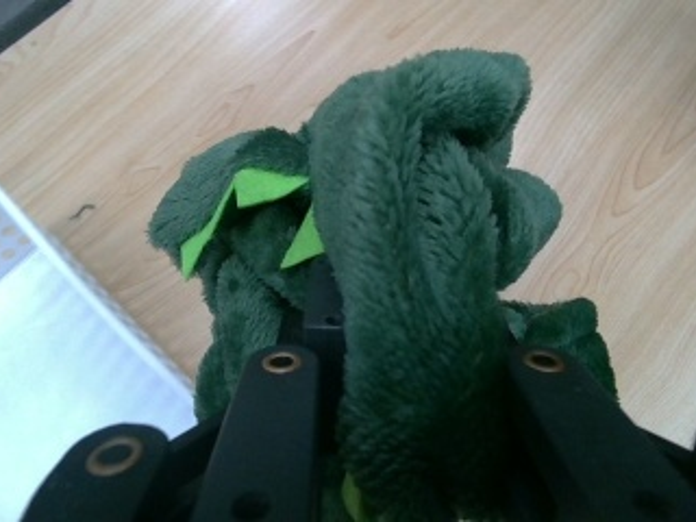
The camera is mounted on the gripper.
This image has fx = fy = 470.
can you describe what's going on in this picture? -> a black gripper is holding a fuzzy dark green item, maybe a plush toy, with some bright green pointy bits on it. below it is a light wood-look surface, and there's a white object off to the left.
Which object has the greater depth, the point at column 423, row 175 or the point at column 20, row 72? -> the point at column 20, row 72
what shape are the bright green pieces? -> they're pointy and roughly triangular, like little spikes.
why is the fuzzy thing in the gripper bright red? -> it's actually dark green, not red.
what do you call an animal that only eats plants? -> it's called a herbivore.
